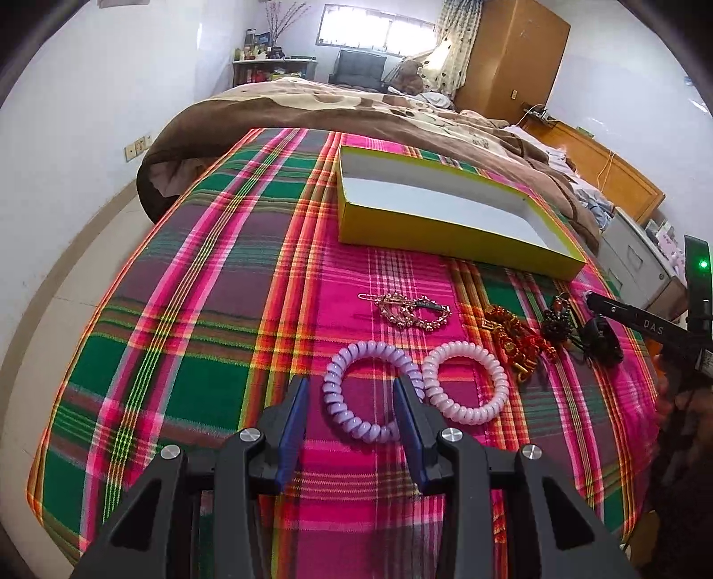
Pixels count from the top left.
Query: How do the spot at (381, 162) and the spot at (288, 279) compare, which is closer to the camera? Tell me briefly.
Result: The spot at (288, 279) is closer to the camera.
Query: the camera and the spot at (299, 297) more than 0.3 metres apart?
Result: no
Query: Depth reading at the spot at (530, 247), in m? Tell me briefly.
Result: The depth is 0.206 metres.
